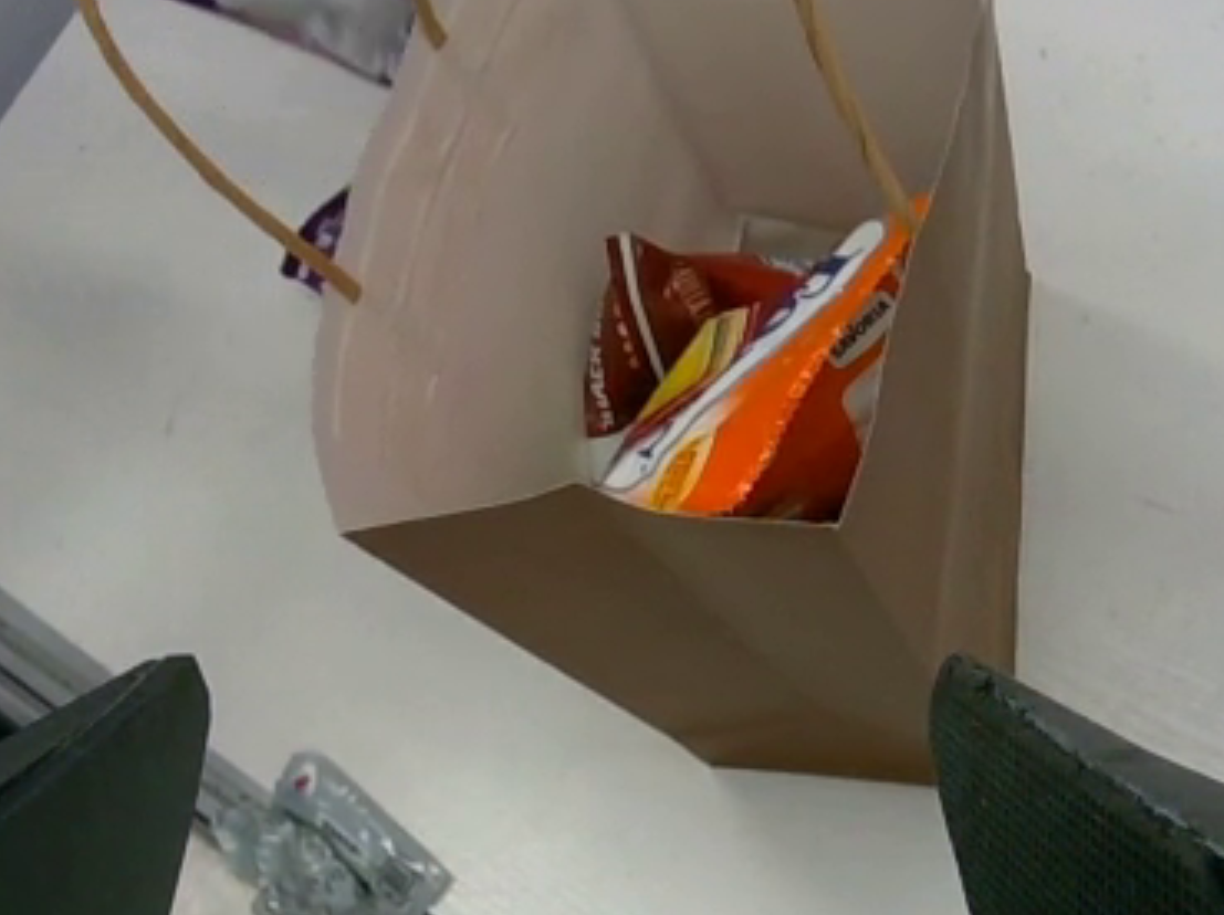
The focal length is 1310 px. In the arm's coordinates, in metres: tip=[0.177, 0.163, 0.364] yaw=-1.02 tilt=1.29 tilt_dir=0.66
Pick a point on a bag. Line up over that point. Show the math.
Bag: at (615, 77)
Going straight down, the gripper lands at: (944, 905)
Error right in the picture ≈ -0.048 m
Error up in the picture ≈ 0.223 m
Picture right, in the arm's axes = (cos(yaw), sin(yaw)) = (cos(-1.02), sin(-1.02)) = (0.523, -0.852)
Picture up, in the arm's axes = (-sin(yaw), cos(yaw)) = (0.852, 0.523)
Move = error right · picture right + error up · picture up = -0.048 · (0.523, -0.852) + 0.223 · (0.852, 0.523) = (0.165, 0.158) m
New position = tip + move = (0.177, 0.163) + (0.165, 0.158) = (0.342, 0.321) m
Distance to move = √(0.165² + 0.158²) = 0.228 m
Already lined up (within 0.02 m)? 0.228 ≥ 0.02, so no
